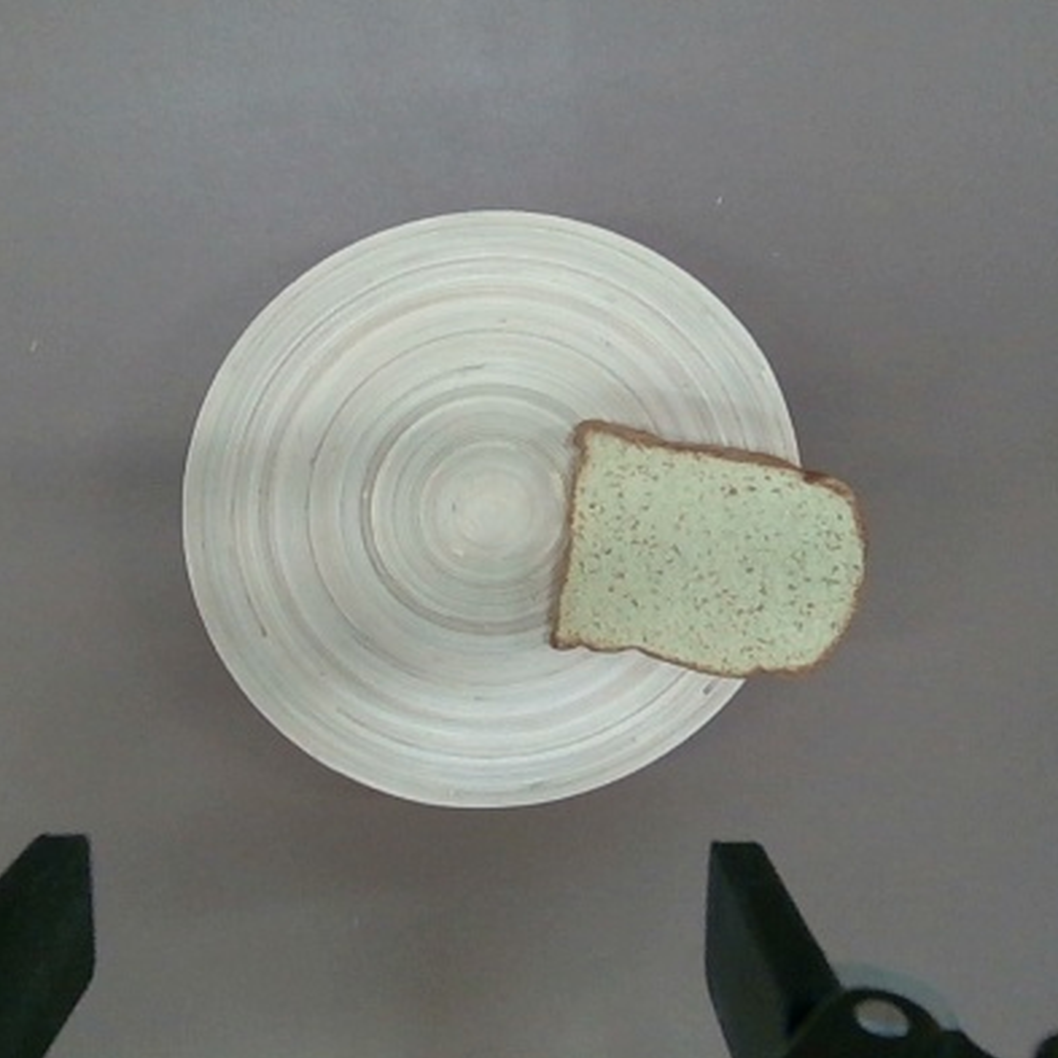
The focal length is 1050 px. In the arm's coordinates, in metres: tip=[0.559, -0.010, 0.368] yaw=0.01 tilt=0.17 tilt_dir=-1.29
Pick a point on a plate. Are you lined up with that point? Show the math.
Plate: pixel (380, 510)
Going straight down, the gripper lands at: (415, 409)
Offset right in the picture: about -0.019 m
Offset up in the picture: about -0.052 m
Picture right, in the arm's axes = (cos(yaw), sin(yaw)) = (cos(0.01), sin(0.01)) = (1.000, 0.010)
Picture up, in the arm's axes = (-sin(yaw), cos(yaw)) = (-0.010, 1.000)
Move = offset right * picture right + offset up * picture up = -0.019 * (1.000, 0.010) + (-0.052) * (-0.010, 1.000) = (-0.018, -0.052) m
Goal = tip + move = (0.559, -0.010) + (-0.018, -0.052) = (0.541, -0.062) m
Distance to move = sqrt((-0.018)^2 + (-0.052)^2) = 0.055 m
Lined up (within 0.02 m)? 0.055 >= 0.02, so no
